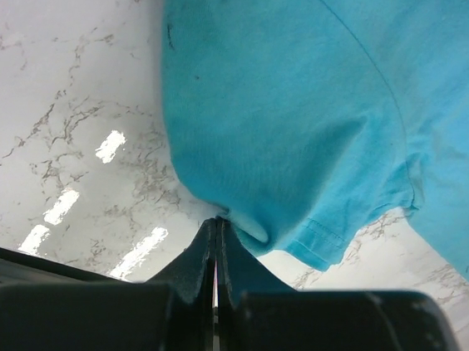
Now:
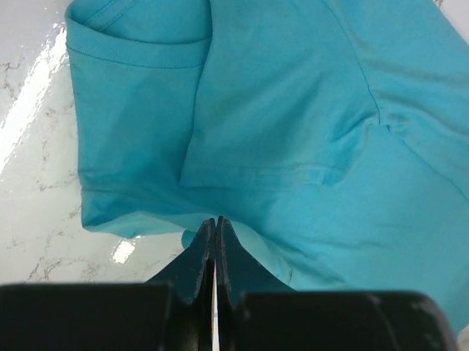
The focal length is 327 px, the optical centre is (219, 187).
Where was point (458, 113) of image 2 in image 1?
out of view
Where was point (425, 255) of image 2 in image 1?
out of view
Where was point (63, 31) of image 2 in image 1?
out of view
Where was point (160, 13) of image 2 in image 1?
out of view
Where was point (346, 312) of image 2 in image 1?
on the gripper
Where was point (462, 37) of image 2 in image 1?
out of view
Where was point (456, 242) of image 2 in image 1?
out of view
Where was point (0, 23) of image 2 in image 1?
out of view
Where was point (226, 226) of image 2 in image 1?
on the gripper
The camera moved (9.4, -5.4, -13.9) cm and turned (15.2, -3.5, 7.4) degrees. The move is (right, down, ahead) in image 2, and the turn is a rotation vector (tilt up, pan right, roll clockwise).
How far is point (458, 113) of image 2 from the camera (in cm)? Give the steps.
In image 1: out of view, so can't triangulate
Depth by eye ≈ 33.1 cm
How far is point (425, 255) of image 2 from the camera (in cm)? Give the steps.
In image 1: out of view, so can't triangulate
Depth by eye ≈ 40.9 cm
